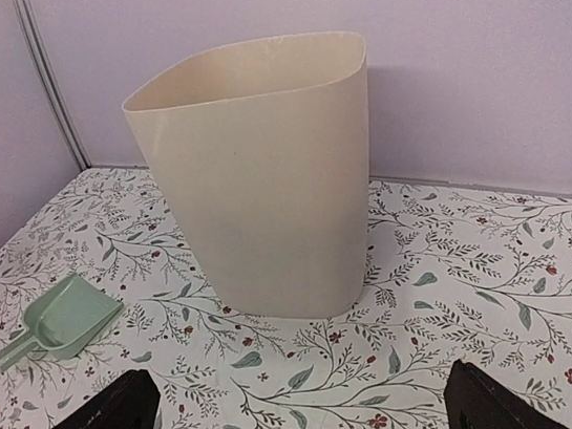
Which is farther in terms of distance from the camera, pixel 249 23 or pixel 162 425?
pixel 249 23

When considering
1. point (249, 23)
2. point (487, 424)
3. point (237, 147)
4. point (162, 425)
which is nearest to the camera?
point (487, 424)

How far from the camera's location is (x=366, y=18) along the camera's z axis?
0.445 meters

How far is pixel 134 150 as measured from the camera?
2.578 ft

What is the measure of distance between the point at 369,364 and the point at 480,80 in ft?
1.344

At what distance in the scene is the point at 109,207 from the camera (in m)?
0.663

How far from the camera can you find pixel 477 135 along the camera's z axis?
1.611 feet

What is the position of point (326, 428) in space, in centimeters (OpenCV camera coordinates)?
(3.6, 19.7, 28.7)

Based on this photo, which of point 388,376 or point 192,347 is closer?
point 388,376

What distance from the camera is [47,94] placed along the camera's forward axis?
745 millimetres

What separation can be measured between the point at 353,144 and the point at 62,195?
0.774 m

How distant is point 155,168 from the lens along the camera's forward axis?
278 millimetres

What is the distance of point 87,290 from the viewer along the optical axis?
1.573ft

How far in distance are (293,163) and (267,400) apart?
232 mm

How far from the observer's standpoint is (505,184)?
51.8 centimetres

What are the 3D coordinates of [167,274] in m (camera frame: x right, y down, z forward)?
(-0.168, 0.085, 0.485)

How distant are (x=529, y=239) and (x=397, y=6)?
1.211 ft

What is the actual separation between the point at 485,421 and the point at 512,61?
0.504 m

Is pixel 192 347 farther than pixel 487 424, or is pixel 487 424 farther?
pixel 192 347

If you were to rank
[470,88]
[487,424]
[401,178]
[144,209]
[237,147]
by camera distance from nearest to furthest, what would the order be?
[487,424]
[237,147]
[470,88]
[401,178]
[144,209]

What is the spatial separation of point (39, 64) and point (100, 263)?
57.4 centimetres

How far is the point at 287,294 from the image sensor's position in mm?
356

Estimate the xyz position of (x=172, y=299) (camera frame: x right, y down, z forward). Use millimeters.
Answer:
(-149, 112, 446)
